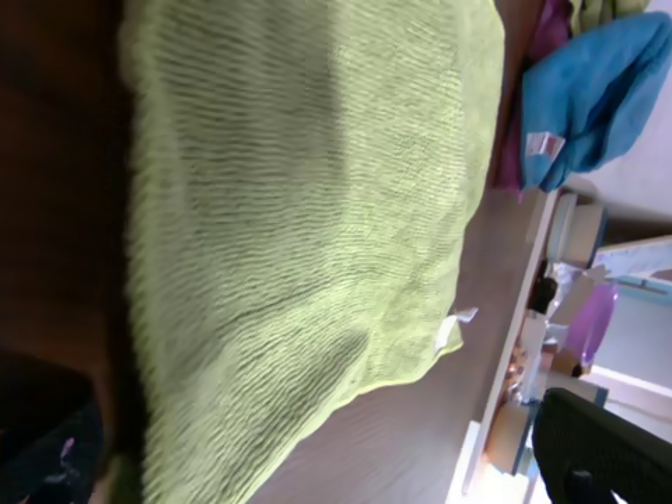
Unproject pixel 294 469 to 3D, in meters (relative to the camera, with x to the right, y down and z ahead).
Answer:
(-0.018, 0.095, 0.196)

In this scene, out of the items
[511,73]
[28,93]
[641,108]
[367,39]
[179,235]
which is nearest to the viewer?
[28,93]

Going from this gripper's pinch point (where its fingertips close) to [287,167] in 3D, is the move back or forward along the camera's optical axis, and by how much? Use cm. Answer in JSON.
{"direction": "forward", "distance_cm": 3.2}

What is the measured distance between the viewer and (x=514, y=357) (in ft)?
3.819

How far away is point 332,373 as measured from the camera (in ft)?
0.594

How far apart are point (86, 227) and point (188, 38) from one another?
0.139ft

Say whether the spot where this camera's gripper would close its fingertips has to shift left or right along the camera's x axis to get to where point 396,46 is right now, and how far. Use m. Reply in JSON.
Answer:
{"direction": "right", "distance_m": 0.029}

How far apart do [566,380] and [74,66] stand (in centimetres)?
190.4

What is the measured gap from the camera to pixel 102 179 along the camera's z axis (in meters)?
0.082

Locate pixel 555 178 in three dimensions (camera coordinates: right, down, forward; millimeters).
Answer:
(221, -74, 472)

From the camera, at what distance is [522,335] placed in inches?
47.87

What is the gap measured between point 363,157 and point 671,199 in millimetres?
1218

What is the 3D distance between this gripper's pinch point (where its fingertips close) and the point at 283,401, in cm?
5.7

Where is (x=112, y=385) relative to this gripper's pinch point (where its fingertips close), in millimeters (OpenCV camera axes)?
(-42, -5, 1)

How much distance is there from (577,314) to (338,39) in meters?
1.221

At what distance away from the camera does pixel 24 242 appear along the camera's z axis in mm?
72

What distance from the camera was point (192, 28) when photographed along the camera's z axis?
8.9 cm

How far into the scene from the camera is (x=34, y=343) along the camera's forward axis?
3.08 inches

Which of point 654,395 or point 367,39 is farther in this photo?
point 654,395

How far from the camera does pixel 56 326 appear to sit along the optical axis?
81mm

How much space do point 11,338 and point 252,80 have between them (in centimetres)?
7.5

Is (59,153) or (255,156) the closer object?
(59,153)

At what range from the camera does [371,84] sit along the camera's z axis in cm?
15.9

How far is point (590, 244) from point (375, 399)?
3.653 feet

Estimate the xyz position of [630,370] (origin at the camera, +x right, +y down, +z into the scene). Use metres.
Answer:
(1.758, 0.708, 2.806)

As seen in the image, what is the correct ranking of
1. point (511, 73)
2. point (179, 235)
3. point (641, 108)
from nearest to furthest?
point (179, 235)
point (511, 73)
point (641, 108)
